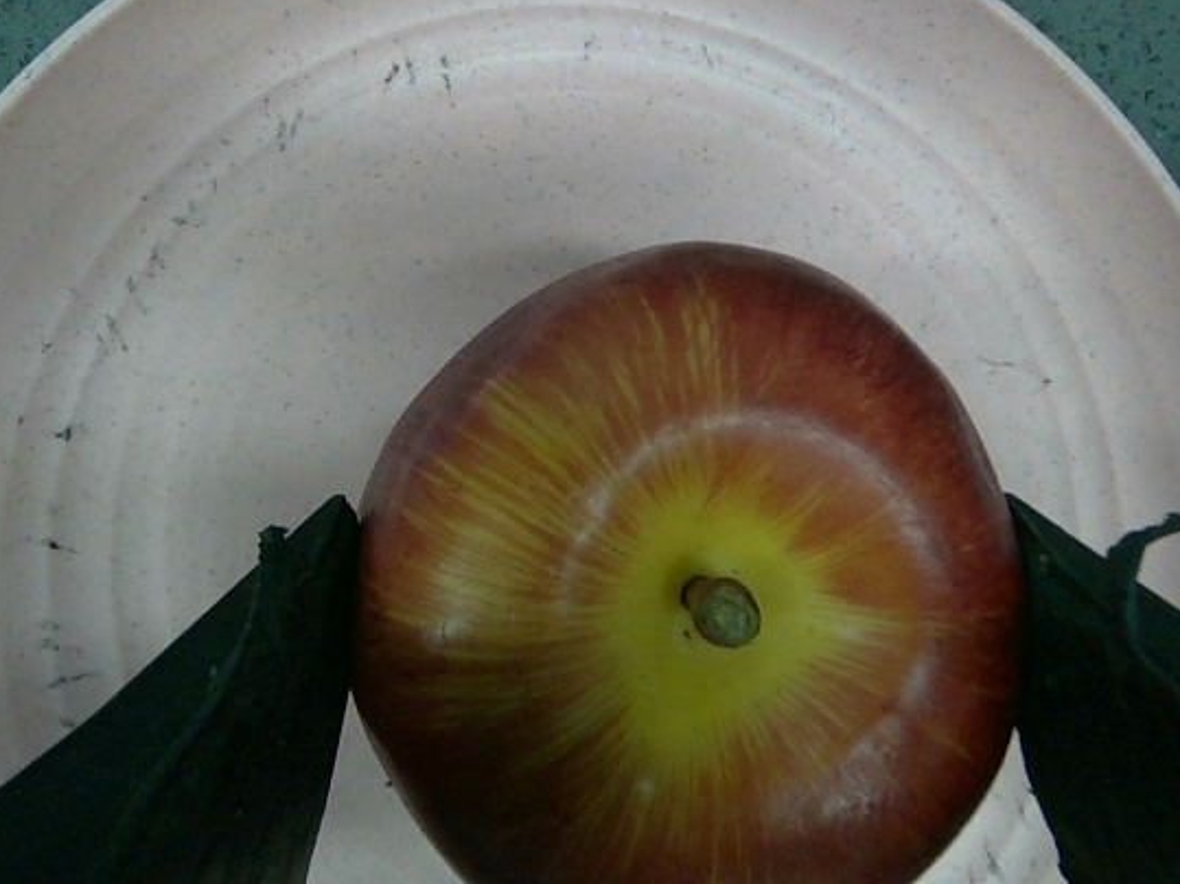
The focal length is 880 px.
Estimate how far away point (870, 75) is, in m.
0.162
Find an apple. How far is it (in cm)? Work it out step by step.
Position in the image: (688, 615)
Endpoints: (362, 563), (1019, 563)
Size in the image = 1019 - 362 = 657 px
Actual size ≈ 6.5 cm
Distance = focal length · actual size / size in the image = 880 · 6.5 / 657 = 8.7 cm
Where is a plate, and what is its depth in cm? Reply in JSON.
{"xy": [432, 86], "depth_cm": 15.7}
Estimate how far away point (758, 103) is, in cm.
16.5
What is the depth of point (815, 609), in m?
0.081
